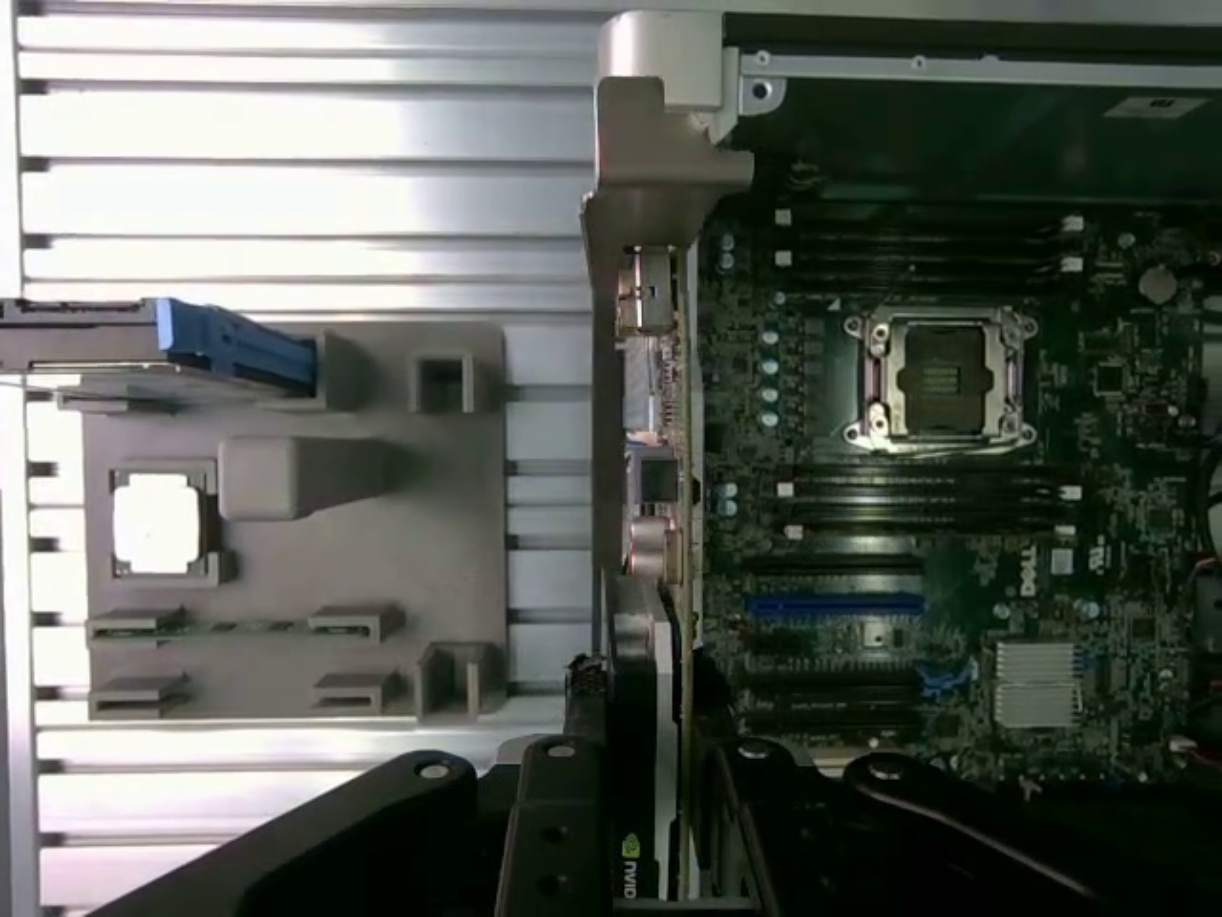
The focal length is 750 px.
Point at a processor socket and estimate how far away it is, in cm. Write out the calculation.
Pixel: (940, 367)
Endpoints: (862, 380), (1022, 380)
Size in the image = 1022 - 862 = 160 px
True size: about 8.4 cm
Distance from the camera = focal length * true size / size in the image = 750 * 8.4 / 160 = 39.4 cm
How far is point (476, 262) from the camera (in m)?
0.399
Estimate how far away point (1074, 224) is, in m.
0.372
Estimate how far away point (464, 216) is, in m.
0.398
